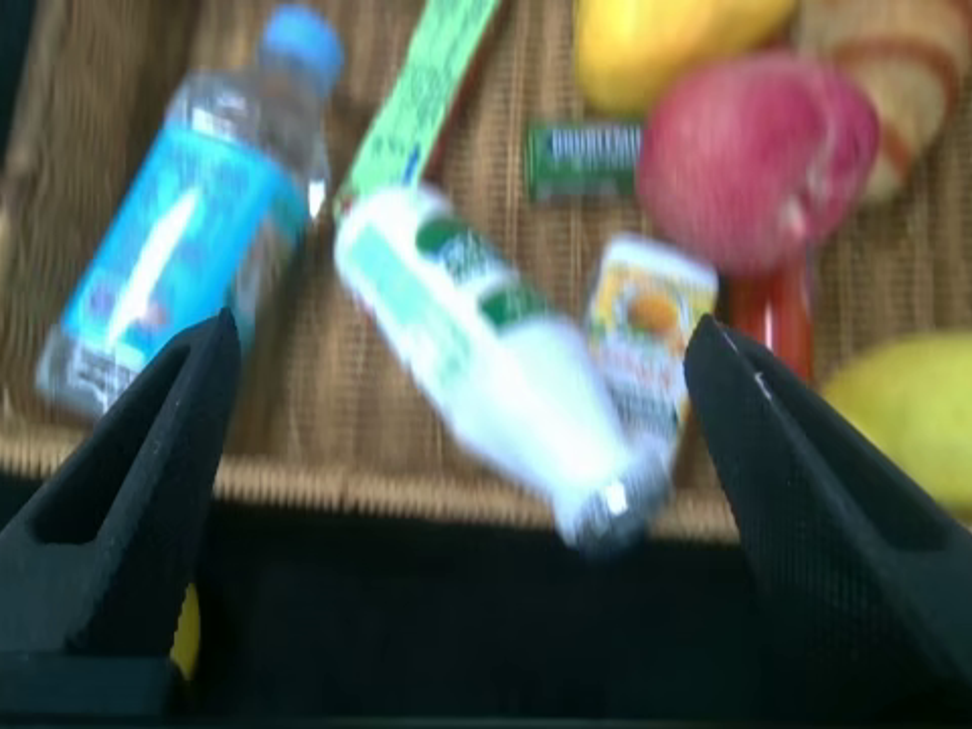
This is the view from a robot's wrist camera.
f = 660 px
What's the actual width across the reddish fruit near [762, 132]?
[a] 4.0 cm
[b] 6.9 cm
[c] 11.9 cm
b
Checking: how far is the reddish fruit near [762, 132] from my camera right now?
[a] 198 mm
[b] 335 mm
a
